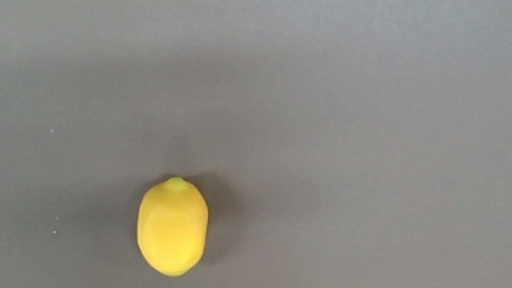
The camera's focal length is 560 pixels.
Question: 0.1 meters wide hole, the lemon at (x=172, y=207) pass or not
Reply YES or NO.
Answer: YES

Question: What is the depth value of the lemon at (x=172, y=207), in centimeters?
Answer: 46.3

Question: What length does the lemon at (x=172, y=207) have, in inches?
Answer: 3.4

